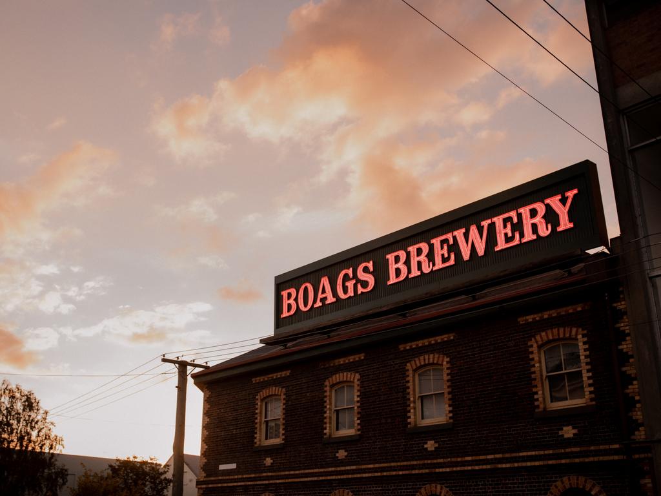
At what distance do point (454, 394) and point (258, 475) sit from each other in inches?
343

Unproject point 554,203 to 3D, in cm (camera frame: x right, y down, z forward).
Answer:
(659, -130, 1964)

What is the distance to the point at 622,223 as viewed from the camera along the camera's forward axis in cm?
1667

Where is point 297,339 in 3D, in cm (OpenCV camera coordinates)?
(-131, 361, 2644)

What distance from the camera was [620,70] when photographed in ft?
58.5

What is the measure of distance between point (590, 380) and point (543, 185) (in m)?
6.19

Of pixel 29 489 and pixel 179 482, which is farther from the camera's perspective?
pixel 29 489

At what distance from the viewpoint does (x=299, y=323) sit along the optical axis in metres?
26.6

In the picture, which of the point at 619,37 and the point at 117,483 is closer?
the point at 619,37

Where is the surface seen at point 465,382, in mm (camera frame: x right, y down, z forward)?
(3884, 3866, 19203)

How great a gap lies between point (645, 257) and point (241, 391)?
16.0 m

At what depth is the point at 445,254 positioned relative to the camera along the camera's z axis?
2228 cm

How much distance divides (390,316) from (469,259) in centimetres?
370

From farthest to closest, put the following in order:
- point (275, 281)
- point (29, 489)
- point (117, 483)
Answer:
point (29, 489) → point (117, 483) → point (275, 281)

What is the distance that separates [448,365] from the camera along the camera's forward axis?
1980 cm

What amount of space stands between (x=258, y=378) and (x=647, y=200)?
1529 cm

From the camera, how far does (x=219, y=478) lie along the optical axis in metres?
25.5

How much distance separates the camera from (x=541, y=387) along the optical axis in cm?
1755

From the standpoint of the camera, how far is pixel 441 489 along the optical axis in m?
18.7

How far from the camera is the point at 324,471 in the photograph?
2195cm

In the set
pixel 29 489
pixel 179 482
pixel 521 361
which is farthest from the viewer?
pixel 29 489

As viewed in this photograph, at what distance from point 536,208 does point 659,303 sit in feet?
17.4

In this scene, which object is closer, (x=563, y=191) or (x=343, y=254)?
(x=563, y=191)
